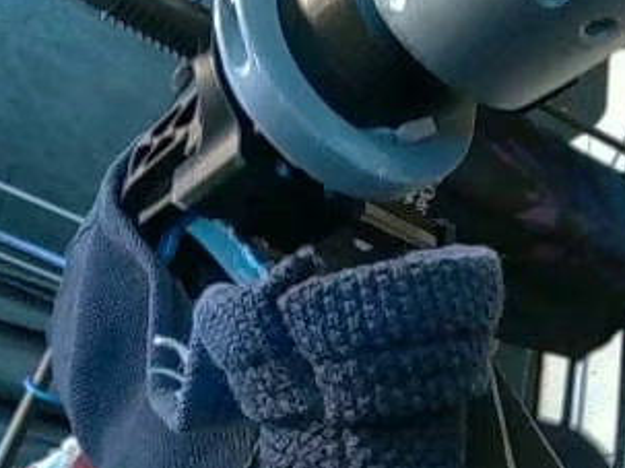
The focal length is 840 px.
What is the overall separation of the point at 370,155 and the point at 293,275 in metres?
0.103

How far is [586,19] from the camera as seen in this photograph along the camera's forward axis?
0.494 ft

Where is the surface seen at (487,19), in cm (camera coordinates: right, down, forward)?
(3.2, -4.0, 15.1)

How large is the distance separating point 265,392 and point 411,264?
1.7 cm

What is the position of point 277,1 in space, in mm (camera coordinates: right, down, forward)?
(-8, -50, 176)

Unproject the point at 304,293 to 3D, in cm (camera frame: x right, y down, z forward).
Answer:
(-0.1, 0.5, 7.1)

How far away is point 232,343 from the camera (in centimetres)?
7.4

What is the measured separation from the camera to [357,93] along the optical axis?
6.80 inches

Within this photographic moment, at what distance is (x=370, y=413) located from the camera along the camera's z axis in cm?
6.8

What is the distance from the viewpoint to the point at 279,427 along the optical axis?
72 millimetres

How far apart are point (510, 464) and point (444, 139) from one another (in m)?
0.119

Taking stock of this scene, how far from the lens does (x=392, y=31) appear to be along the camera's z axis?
0.531ft

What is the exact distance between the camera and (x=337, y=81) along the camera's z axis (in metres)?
0.172

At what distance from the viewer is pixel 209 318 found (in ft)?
0.249

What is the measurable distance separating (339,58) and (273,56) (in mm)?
14

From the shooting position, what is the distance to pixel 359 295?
7.0 cm
